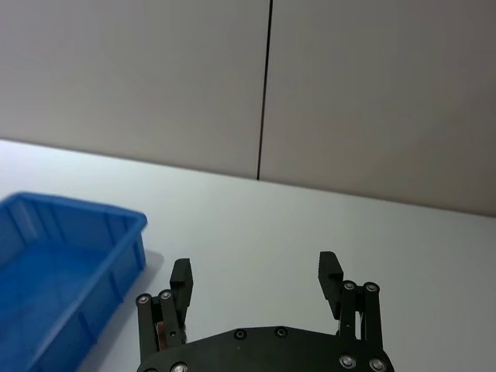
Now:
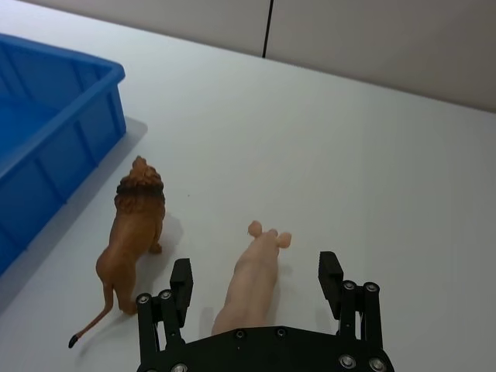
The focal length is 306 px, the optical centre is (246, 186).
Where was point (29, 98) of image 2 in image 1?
[64, 241]
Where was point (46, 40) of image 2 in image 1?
[76, 181]
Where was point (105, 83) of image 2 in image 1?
[132, 234]
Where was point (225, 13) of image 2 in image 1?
[223, 149]
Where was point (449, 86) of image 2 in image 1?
[419, 194]
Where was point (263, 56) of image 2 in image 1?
[258, 178]
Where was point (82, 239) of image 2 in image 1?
out of view
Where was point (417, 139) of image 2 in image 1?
[399, 247]
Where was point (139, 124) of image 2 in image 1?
[156, 255]
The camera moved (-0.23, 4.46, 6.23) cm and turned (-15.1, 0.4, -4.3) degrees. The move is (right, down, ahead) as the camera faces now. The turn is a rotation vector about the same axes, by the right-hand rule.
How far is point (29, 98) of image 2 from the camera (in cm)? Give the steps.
Same point in image 1: (64, 241)
Lens distortion: small
With the camera's turn undone = (64, 241) rotated by (15.1, -0.4, 4.3) degrees = (62, 146)
Disparity in y = 146 − 98 = 48 px
Pixels from centre = 146 − 186 = -40 px
Depth = (focal length × move down − pixels from centre × move ahead) / disparity = (306 × 4.46 − (-40) × 6.23) / 48 = (1364.76 − (-249.2)) / 48 = 1613.96 / 48 = 33.6 cm
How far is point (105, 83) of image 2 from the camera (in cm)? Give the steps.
Same point in image 1: (132, 234)
Lens distortion: small
With the camera's turn undone = (132, 234) rotated by (15.1, -0.4, 4.3) degrees = (130, 144)
Disparity in y = 144 − 83 = 61 px
Pixels from centre = 144 − 186 = -42 px
Depth = (focal length × move down − pixels from centre × move ahead) / disparity = (306 × 4.46 − (-42) × 6.23) / 61 = (1364.76 − (-261.66)) / 61 = 1626.42 / 61 = 26.7 cm
